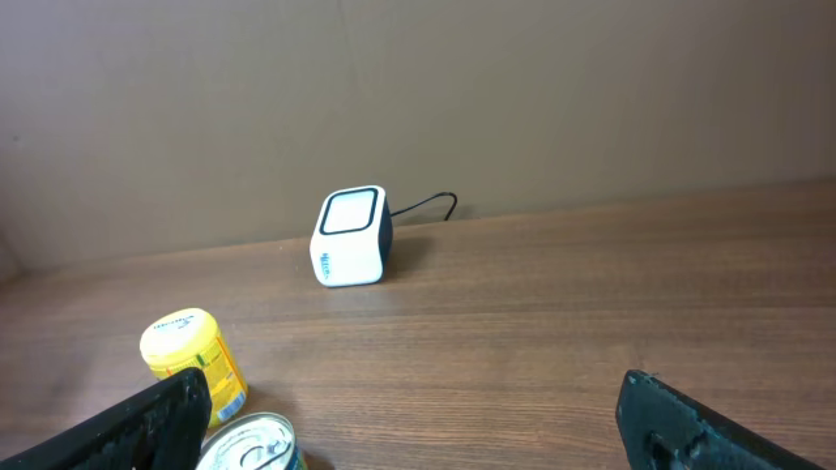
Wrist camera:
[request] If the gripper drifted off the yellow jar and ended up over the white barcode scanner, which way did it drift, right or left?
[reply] right
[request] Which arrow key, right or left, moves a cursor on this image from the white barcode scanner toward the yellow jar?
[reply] left
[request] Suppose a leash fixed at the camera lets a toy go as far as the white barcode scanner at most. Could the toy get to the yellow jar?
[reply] yes
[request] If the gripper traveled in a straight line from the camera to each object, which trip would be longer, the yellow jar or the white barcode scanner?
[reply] the white barcode scanner
